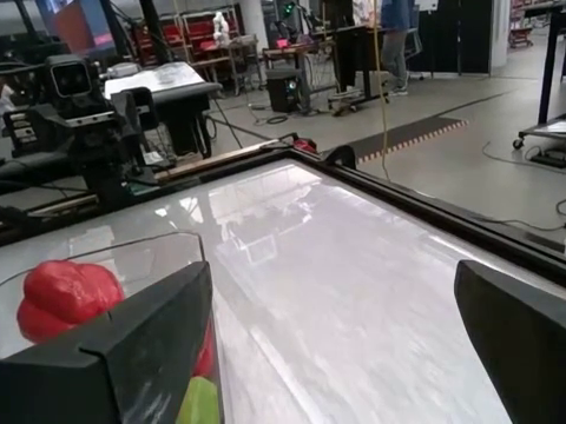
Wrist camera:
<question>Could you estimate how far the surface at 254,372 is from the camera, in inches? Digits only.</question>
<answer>13.0</answer>
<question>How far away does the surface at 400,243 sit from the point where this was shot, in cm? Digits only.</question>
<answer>47.8</answer>
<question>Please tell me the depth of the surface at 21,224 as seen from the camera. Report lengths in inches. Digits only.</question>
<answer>27.6</answer>
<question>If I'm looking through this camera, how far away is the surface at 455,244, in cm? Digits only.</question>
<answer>45.5</answer>
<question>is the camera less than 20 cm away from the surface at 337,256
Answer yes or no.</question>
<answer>No</answer>
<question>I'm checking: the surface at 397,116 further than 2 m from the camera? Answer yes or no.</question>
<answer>Yes</answer>
